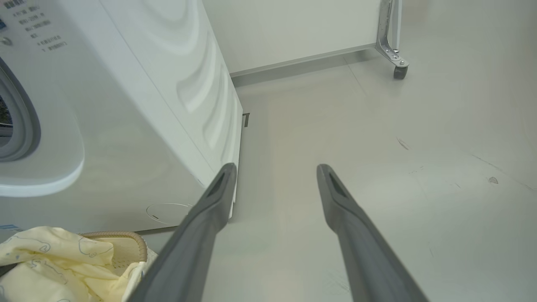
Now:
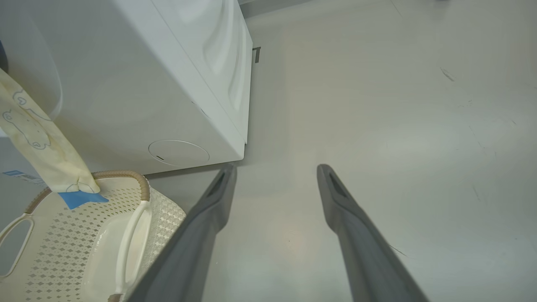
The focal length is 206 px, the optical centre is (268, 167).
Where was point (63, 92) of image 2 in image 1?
[81, 169]
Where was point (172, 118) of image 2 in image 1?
[172, 188]
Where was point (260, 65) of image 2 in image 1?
[249, 129]
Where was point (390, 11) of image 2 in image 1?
[357, 88]
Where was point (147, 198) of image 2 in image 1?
[145, 259]
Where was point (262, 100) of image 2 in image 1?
[251, 161]
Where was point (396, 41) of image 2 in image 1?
[362, 114]
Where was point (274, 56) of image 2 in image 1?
[261, 122]
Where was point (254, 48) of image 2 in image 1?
[244, 114]
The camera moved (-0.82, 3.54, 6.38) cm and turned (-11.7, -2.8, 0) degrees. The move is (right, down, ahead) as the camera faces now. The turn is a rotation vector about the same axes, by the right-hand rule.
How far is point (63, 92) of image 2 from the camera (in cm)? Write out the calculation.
Same point in image 1: (81, 169)
Lens distortion: too large to triangulate
Depth by eye ~ 25.6 cm
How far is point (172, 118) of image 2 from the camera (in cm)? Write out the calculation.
Same point in image 1: (172, 188)
Lens distortion: small
With the camera's turn undone = (172, 188) rotated by (11.7, 2.8, 0) degrees = (184, 146)
Disparity in y = 146 - 118 = 28 px
Pixels from centre = 146 - 167 = -21 px
Depth = (focal length * move down - pixels from centre * move ahead) / disparity = (206 * 3.54 - (-21) * 6.38) / 28 = (729.24 - (-133.98)) / 28 = 863.22 / 28 = 30.8 cm
